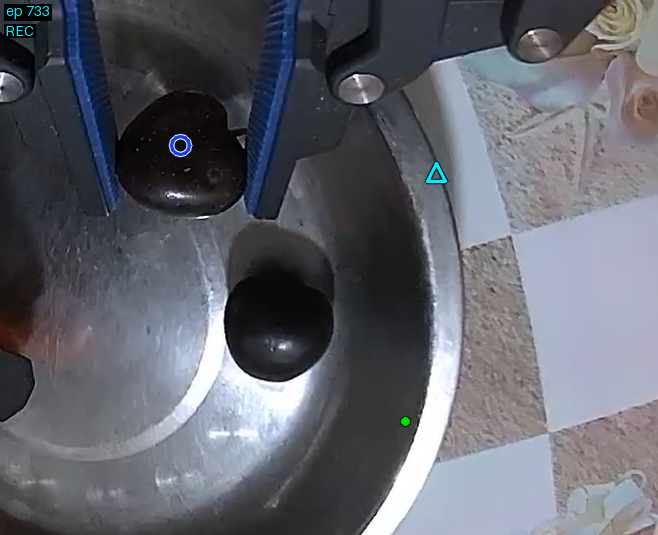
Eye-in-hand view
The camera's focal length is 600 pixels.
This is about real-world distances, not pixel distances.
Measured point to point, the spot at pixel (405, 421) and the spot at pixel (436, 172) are 2.3 inches apart.
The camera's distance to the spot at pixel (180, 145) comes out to 4.4 inches.
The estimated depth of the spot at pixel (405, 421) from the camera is 5.5 inches.
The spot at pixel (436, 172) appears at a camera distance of 4.8 inches.
